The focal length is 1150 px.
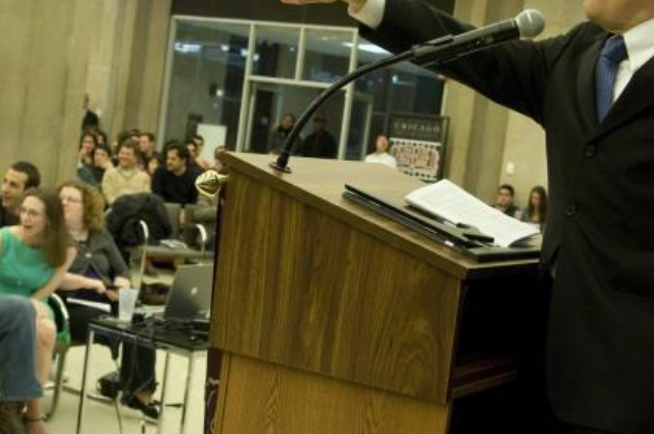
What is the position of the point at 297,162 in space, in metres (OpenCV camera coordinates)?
(-0.06, -0.11, 2.27)

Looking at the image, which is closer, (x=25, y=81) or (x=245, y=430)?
(x=245, y=430)

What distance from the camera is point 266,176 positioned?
2028mm

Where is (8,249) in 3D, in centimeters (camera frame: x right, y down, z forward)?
(-164, 17, 584)

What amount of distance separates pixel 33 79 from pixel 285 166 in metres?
7.02

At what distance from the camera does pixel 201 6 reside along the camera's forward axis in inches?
789

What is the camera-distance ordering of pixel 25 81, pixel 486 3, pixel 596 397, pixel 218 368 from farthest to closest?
pixel 486 3 > pixel 25 81 > pixel 218 368 > pixel 596 397

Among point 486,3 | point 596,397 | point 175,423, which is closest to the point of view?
point 596,397

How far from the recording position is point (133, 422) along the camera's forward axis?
628 cm

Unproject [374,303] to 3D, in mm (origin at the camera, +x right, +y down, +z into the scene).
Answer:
(80, 146, 1958)

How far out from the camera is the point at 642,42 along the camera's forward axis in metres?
1.92

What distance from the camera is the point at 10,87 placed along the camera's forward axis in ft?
28.4

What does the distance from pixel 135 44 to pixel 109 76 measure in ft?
2.43

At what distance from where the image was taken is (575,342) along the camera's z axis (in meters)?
1.85

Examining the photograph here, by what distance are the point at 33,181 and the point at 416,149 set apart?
11.5m

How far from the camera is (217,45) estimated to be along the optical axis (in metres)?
20.2

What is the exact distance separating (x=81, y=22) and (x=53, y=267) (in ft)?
11.9

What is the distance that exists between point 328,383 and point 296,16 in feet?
57.9

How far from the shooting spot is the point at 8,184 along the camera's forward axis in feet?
21.6

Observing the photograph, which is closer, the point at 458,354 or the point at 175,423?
the point at 458,354

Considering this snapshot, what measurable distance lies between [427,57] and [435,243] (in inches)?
12.7

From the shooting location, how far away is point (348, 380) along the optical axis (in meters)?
2.03

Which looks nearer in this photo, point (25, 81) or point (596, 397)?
point (596, 397)
